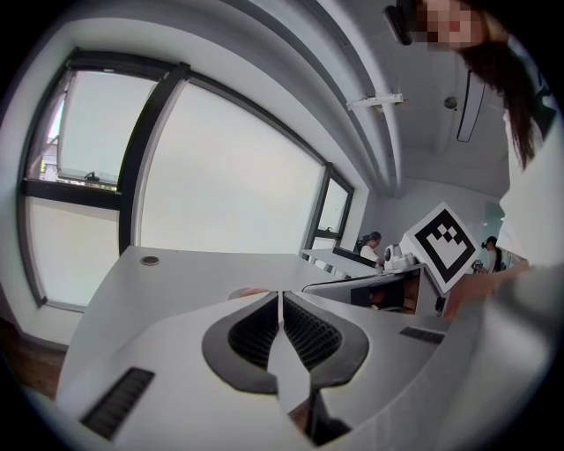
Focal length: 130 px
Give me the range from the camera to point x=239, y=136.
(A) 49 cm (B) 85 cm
B
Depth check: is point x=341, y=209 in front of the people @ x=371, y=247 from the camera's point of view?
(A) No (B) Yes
A
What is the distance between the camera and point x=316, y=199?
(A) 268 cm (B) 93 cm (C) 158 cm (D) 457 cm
C
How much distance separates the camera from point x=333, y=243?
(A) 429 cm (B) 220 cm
B
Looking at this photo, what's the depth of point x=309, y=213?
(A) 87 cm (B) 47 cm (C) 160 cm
C
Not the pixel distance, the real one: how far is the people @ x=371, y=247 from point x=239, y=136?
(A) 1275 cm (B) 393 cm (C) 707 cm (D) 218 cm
D
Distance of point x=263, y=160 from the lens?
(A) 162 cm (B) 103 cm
B
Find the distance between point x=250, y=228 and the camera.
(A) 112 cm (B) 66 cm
A
